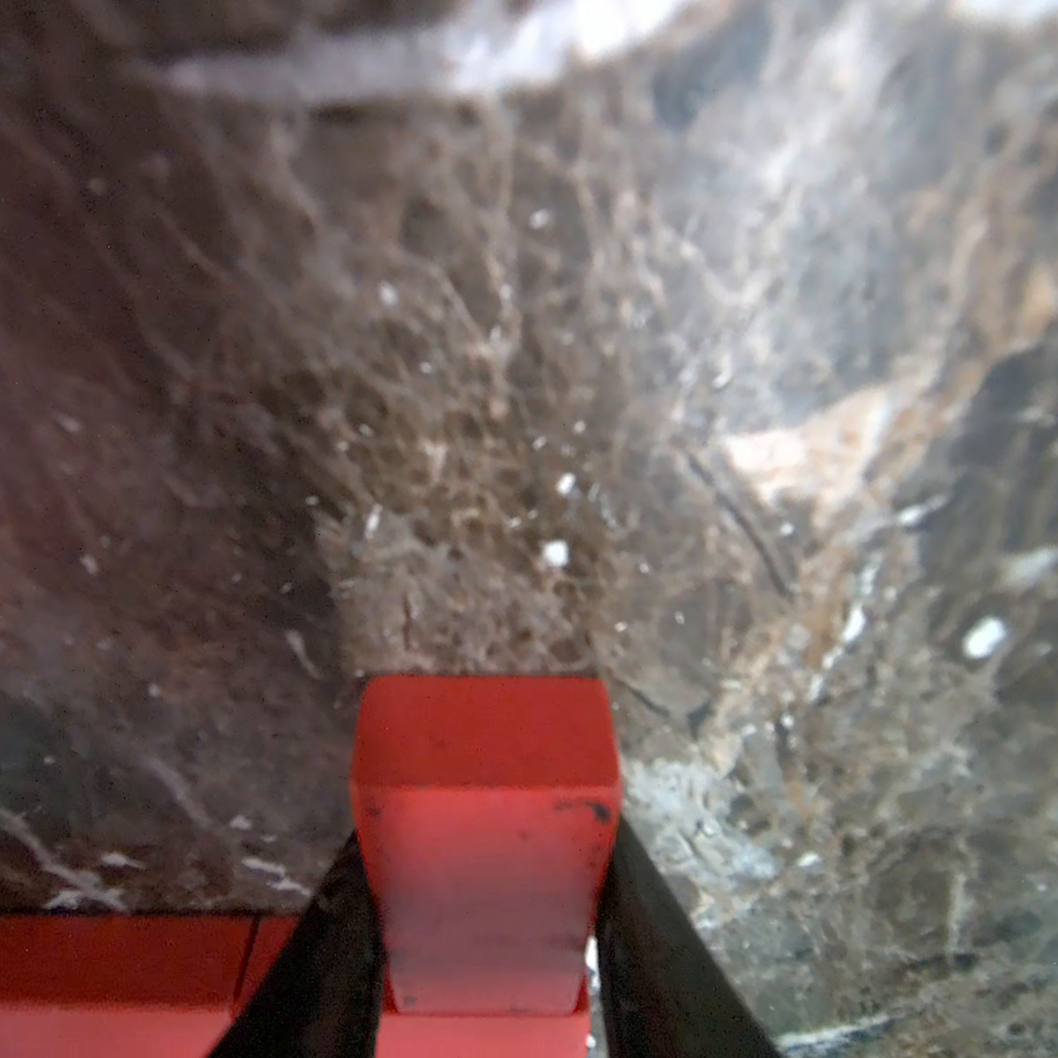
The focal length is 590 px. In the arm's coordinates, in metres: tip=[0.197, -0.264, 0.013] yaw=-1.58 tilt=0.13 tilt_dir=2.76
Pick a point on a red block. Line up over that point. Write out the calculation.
Red block: at (488, 762)
Spot straight below the gripper: (488, 848)
Offset right in the picture ≈ 0.001 m
Offset up in the picture ≈ 0.036 m
Picture right, in the arm's axes = (cos(yaw), sin(yaw)) = (cos(-1.58), sin(-1.58)) = (-0.009, -1.000)
Picture up, in the arm's axes = (-sin(yaw), cos(yaw)) = (1.000, -0.009)
Move = offset right · picture right + offset up · picture up = 0.001 · (-0.009, -1.000) + 0.036 · (1.000, -0.009) = (0.036, -0.001) m
Goal = tip + move = (0.197, -0.264) + (0.036, -0.001) = (0.233, -0.265) m
Distance to move = √(0.036² + (-0.001)²) = 0.036 m
Lined up to begin with (within 0.02 m)? 0.036 ≥ 0.02, so no
